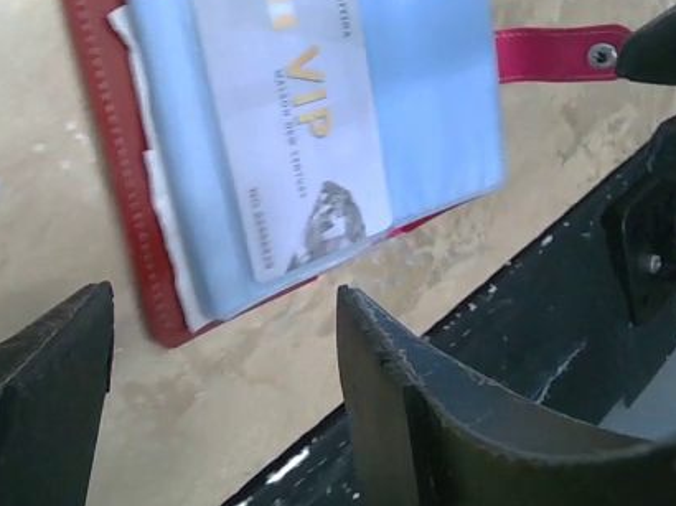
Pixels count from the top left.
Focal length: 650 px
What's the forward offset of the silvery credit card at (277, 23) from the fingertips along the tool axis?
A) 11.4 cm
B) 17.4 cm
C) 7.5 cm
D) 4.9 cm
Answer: C)
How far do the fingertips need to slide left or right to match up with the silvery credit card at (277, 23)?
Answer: 1.4 cm to the right
